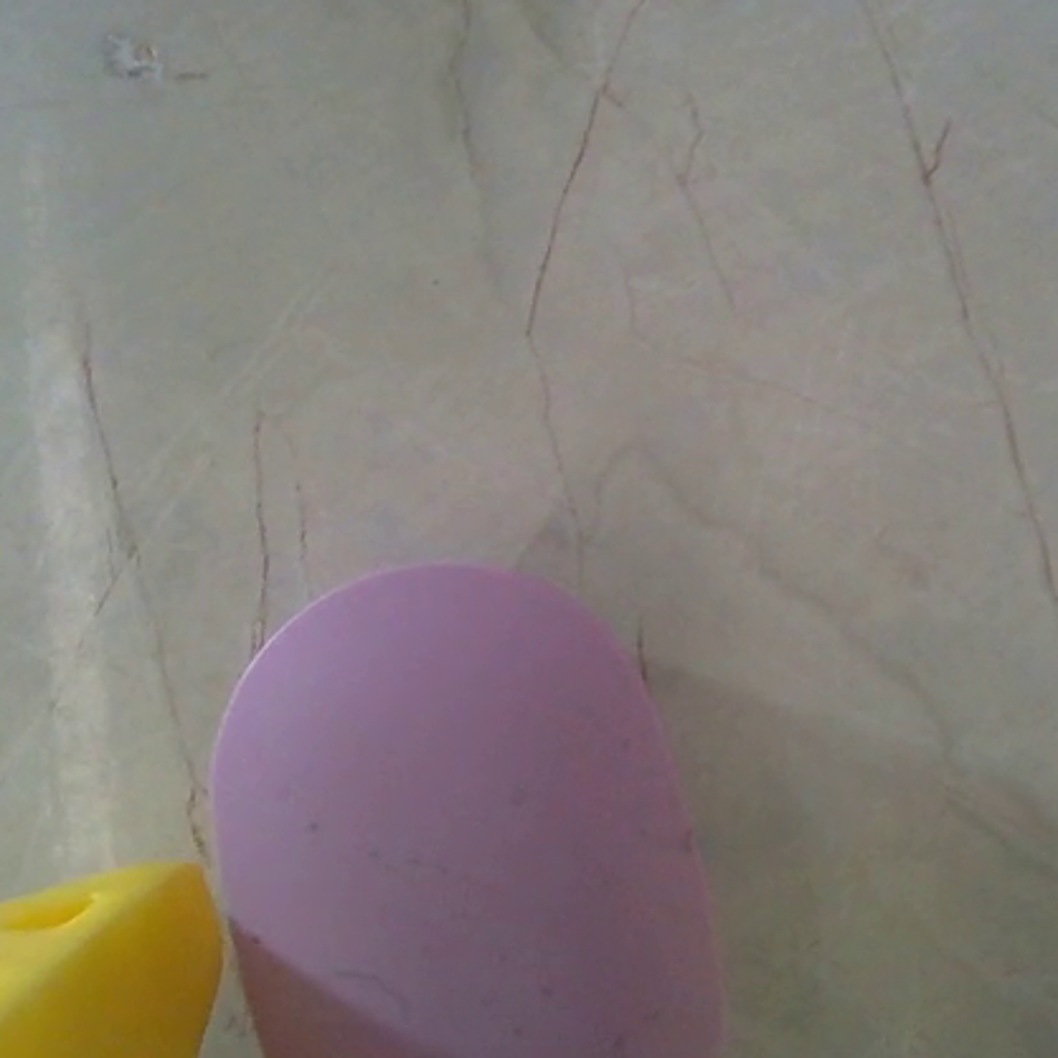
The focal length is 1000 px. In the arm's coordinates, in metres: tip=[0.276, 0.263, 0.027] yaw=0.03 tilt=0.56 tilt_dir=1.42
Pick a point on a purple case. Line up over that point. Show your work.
Purple case: at (463, 846)
Where the gripper would land: (656, 917)
Error right in the picture ≈ -0.017 m
Error up in the picture ≈ 0.010 m
Picture right, in the arm's axes = (cos(yaw), sin(yaw)) = (cos(0.03), sin(0.03)) = (1.000, 0.030)
Picture up, in the arm's axes = (-sin(yaw), cos(yaw)) = (-0.030, 1.000)
Move = error right × picture right + error up × picture up = -0.017 × (1.000, 0.030) + 0.010 × (-0.030, 1.000) = (-0.017, 0.009) m
Goal = tip + move = (0.276, 0.263) + (-0.017, 0.009) = (0.259, 0.272) m
Length of the move = √((-0.017)² + 0.009²) = 0.019 m
Lined up before the move (within 0.02 m)? 0.019 < 0.02, so yes
